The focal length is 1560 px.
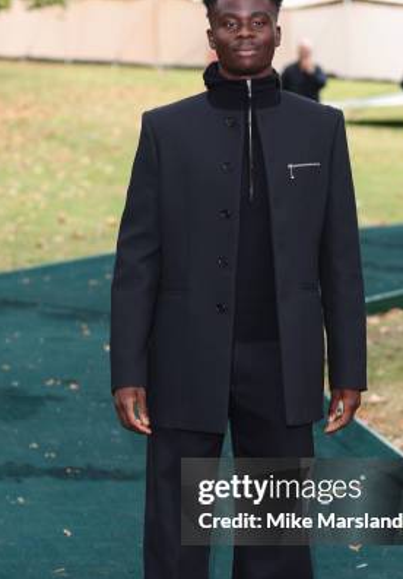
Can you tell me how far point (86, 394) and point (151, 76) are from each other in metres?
40.2

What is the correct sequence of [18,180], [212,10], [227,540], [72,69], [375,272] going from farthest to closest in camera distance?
[72,69], [18,180], [375,272], [227,540], [212,10]

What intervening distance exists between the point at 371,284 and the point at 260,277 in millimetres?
8472

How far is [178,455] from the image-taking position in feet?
13.9

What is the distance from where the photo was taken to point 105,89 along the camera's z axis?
39009mm

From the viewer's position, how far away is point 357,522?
245 inches

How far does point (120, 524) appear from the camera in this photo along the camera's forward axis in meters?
6.30

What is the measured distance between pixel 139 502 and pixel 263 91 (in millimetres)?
2875

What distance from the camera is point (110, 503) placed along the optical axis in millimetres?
6585

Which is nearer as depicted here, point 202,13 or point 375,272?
point 375,272

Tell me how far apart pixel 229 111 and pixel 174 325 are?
590mm

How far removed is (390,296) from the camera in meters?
11.4

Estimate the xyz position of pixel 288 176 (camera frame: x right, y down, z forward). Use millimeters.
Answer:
(231, -301, 4175)

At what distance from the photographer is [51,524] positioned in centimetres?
627

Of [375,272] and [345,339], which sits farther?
[375,272]

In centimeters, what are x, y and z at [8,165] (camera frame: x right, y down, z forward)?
(-266, -169, 2165)

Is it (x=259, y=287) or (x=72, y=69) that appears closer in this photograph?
(x=259, y=287)

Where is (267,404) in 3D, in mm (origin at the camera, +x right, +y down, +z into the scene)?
(179, 309, 4211)

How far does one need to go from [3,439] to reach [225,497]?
2.98 m

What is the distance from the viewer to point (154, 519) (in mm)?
4291

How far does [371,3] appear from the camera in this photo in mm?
49042

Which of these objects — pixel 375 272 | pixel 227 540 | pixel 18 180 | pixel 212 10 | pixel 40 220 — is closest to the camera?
pixel 212 10

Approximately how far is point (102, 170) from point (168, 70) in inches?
1298
